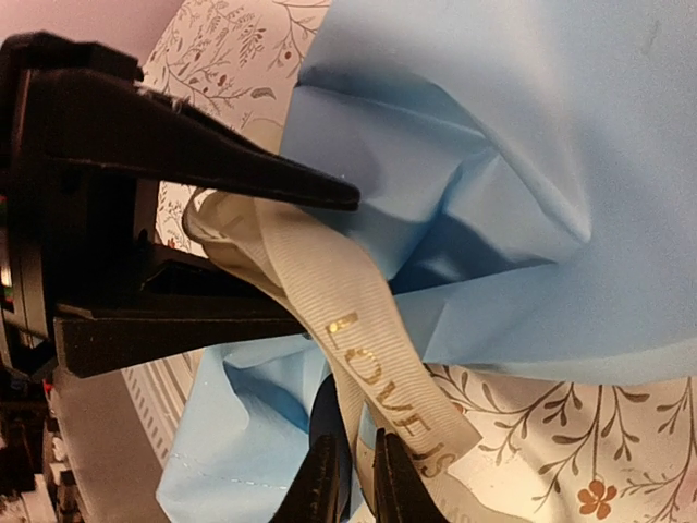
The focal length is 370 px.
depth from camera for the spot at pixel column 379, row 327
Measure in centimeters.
7.7 cm

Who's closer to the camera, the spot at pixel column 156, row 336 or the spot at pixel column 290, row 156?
The spot at pixel column 156, row 336

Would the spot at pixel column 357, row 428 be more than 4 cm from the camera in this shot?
Yes

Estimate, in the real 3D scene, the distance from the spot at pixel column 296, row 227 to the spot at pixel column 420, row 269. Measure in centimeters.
4.3 cm

